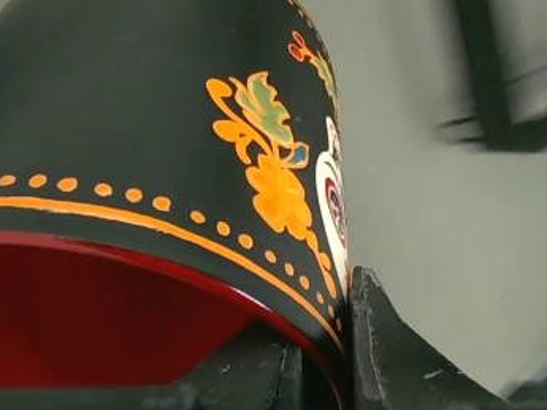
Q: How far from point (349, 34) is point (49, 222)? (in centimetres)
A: 31.8
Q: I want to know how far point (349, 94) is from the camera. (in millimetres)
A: 381
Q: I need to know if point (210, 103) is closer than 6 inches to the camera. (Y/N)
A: Y
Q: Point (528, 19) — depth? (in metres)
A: 0.442
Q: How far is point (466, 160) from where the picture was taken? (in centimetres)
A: 43.7
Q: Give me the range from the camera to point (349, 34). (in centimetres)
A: 37.5
